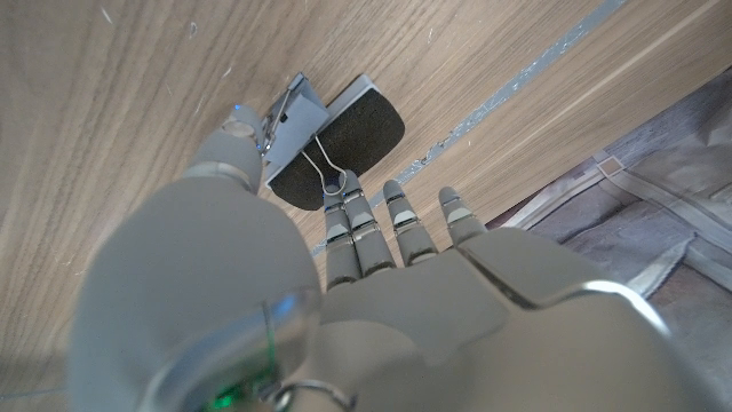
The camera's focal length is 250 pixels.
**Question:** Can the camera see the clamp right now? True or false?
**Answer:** true

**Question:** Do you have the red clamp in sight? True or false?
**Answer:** false

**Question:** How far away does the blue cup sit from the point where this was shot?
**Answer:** I don't see any blue cup in this image.

